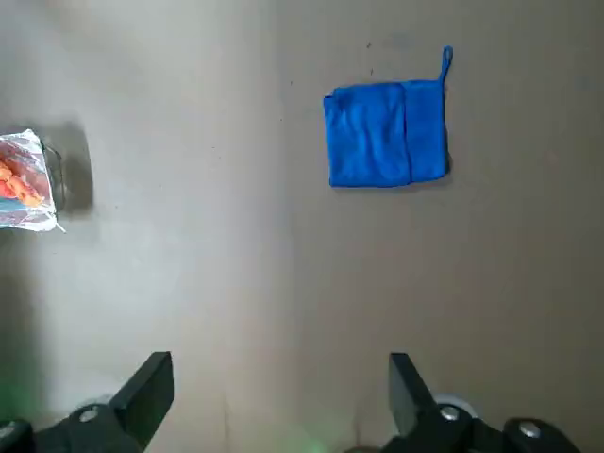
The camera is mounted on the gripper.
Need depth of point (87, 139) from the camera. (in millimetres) 590 mm.
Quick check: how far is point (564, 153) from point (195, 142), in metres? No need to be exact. 0.55 m.
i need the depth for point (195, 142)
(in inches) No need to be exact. 23 in.
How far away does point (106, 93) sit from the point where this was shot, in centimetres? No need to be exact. 57 cm.
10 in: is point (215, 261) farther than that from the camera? Yep.
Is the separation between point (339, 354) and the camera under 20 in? Nope.
